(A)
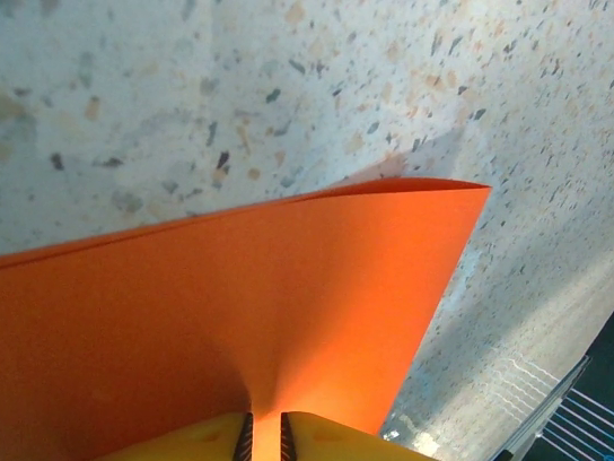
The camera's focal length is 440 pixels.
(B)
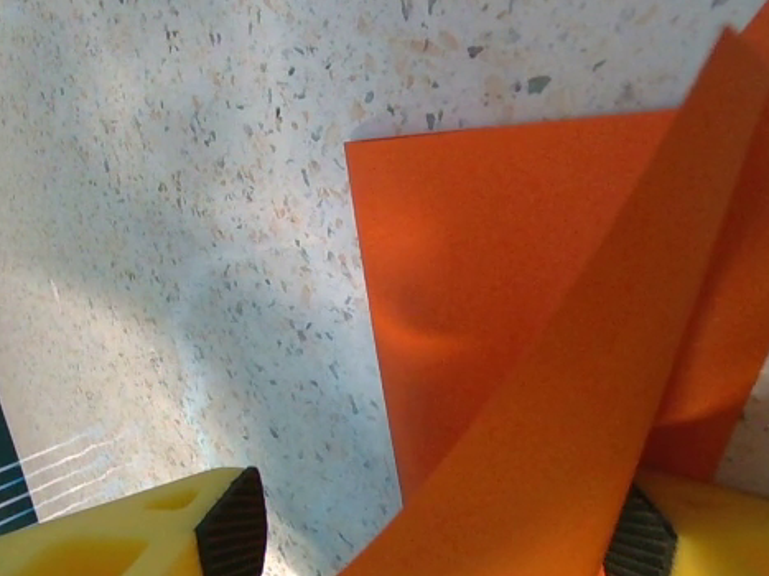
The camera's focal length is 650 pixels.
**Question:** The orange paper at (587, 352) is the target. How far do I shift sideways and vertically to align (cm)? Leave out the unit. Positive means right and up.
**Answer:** 1.7, 3.1

